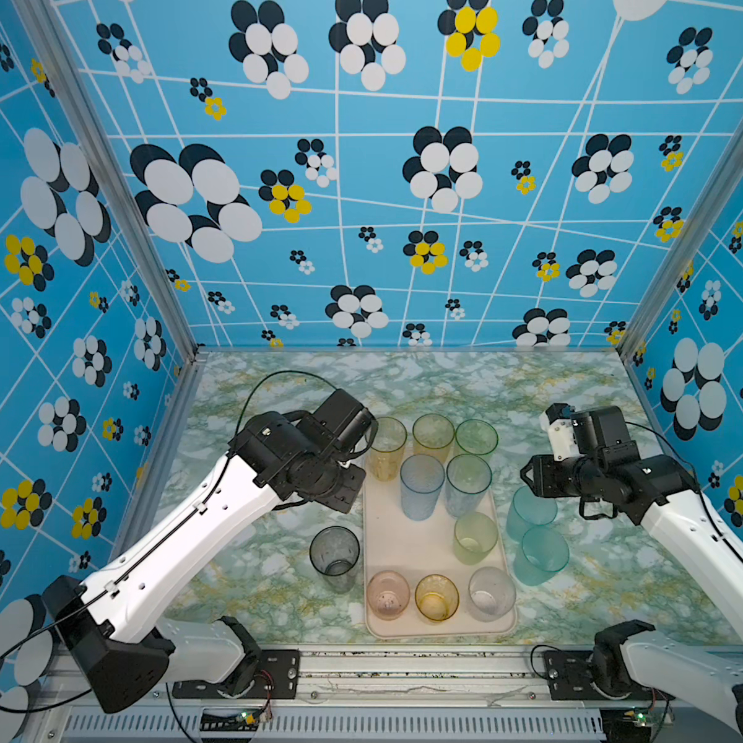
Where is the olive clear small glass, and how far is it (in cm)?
(437, 599), 82.5 cm
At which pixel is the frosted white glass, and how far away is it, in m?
(491, 595), 0.825 m
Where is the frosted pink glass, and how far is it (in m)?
(388, 592), 0.828 m
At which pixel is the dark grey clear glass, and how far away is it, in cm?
(336, 561), 86.7 cm
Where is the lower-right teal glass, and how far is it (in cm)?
(547, 554), 81.5 cm
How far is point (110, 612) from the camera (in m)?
0.392
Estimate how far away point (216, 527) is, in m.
0.427
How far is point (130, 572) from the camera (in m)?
0.406
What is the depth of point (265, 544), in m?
0.898
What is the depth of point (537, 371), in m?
1.186
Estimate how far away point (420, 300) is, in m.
1.163
